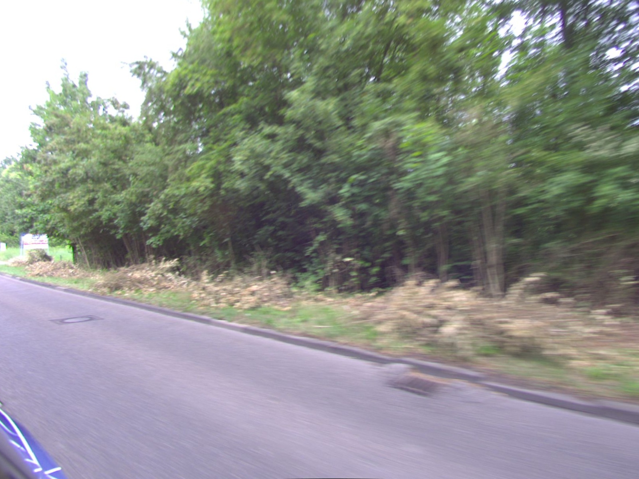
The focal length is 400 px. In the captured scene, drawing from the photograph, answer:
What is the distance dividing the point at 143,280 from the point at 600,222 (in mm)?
11090

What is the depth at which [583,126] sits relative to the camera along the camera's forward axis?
5934 millimetres

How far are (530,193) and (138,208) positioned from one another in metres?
13.7

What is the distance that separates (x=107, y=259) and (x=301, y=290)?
17662 millimetres

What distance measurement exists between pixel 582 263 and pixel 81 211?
57.9 feet

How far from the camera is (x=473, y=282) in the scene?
946 cm

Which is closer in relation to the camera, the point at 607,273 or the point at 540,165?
the point at 607,273

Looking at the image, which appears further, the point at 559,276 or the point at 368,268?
the point at 368,268

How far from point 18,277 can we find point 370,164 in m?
18.7

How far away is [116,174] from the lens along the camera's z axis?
16.7 m

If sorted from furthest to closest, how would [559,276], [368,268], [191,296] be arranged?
[368,268] → [191,296] → [559,276]

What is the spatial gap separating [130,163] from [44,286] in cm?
547

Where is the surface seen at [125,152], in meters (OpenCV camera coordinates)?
(-7.60, -3.31, 15.97)

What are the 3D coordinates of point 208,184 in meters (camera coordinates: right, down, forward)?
(-2.55, -1.24, 9.28)

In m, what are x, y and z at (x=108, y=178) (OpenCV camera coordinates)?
(-8.87, -2.52, 17.18)

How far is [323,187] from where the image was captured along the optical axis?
9152 millimetres

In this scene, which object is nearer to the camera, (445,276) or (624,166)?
(624,166)

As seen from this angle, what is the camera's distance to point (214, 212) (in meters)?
13.8

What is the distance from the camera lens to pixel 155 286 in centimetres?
1117

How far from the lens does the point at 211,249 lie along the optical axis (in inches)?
572

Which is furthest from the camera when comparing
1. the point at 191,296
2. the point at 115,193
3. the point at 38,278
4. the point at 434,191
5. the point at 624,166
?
the point at 38,278

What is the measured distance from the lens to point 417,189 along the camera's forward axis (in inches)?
312

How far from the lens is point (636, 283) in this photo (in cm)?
589
